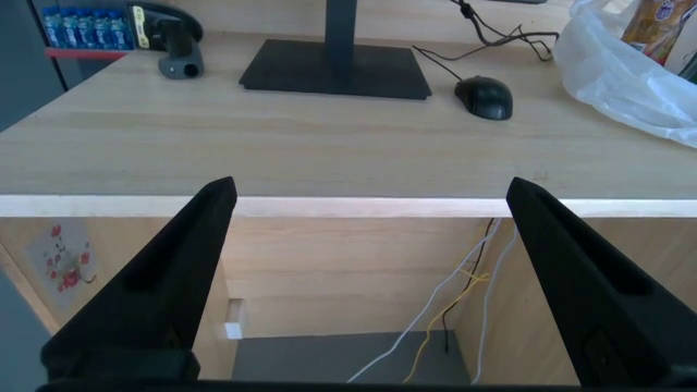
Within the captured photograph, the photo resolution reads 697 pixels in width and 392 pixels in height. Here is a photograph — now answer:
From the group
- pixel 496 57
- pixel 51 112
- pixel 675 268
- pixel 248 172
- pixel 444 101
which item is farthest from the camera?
pixel 496 57

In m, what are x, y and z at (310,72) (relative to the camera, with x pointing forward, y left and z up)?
(0.452, 0.052, 0.166)

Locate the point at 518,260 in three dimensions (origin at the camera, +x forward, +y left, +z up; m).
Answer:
(0.856, -0.397, -0.138)

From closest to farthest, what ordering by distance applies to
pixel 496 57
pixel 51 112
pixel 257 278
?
pixel 51 112 → pixel 496 57 → pixel 257 278

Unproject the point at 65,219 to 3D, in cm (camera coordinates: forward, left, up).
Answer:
(35.5, 28.8, -1.6)

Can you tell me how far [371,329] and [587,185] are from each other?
1017mm

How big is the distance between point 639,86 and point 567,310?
40.2 centimetres

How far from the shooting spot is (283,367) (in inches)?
43.01

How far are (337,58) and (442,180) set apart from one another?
0.286m

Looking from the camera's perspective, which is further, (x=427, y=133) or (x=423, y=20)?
(x=423, y=20)

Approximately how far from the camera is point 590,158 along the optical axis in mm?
340

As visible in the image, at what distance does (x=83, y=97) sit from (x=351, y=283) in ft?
2.633

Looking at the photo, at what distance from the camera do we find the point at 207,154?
293 millimetres

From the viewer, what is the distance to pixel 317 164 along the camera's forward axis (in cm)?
29.3

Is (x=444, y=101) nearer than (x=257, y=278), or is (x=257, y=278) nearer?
(x=444, y=101)

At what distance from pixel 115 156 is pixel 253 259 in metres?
0.679

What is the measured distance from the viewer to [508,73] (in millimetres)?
543

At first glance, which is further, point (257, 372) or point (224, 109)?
point (257, 372)

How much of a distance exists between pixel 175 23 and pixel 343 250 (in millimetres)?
634

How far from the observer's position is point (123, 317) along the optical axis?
0.237 ft

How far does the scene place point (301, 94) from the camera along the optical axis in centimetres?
41.6

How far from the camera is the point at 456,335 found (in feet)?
3.878

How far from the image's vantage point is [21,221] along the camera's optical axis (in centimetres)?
30.5
